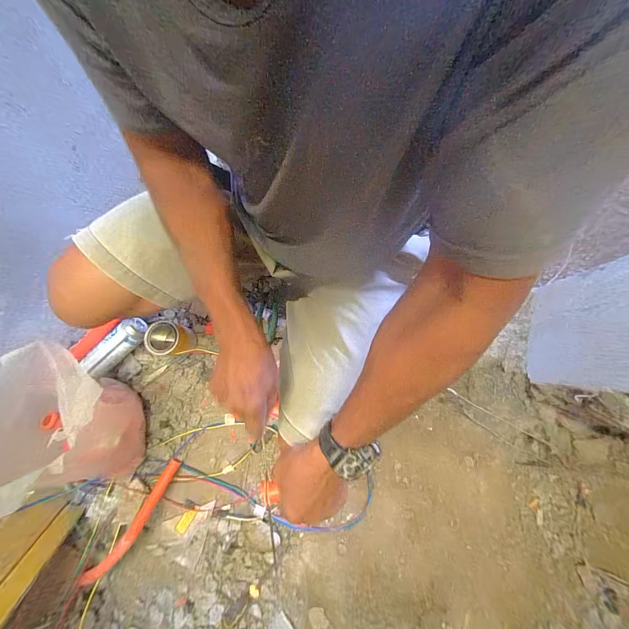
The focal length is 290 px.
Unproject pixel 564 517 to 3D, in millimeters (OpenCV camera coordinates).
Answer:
(578, 468, 664)

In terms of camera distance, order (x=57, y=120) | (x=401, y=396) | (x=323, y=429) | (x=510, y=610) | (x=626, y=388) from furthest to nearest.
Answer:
1. (x=510, y=610)
2. (x=57, y=120)
3. (x=626, y=388)
4. (x=323, y=429)
5. (x=401, y=396)

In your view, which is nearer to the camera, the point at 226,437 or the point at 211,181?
the point at 211,181

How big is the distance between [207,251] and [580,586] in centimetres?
104.4

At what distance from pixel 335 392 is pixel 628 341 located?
1.402 feet

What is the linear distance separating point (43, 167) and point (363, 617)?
1089 mm

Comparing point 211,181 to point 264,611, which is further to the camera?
point 264,611

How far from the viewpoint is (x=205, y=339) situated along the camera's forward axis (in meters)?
0.79

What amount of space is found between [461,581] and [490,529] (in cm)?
12.1

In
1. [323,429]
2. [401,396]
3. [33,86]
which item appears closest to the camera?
[401,396]

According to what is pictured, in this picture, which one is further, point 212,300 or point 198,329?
point 198,329

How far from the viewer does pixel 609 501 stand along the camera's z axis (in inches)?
26.36

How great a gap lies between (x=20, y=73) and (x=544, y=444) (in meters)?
1.20

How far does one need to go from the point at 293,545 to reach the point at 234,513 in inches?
6.22

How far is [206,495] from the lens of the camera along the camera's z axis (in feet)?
2.34

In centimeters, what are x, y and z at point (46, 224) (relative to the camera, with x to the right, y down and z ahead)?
(-51.7, -17.5, 55.6)

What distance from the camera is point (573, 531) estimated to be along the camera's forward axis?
0.66 metres

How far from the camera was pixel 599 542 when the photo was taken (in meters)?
0.66

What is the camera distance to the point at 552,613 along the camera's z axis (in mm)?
640

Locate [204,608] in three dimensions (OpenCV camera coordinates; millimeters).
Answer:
(-263, 704, 689)

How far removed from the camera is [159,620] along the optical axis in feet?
2.28

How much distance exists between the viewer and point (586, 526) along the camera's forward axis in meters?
0.66

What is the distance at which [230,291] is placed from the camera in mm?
374
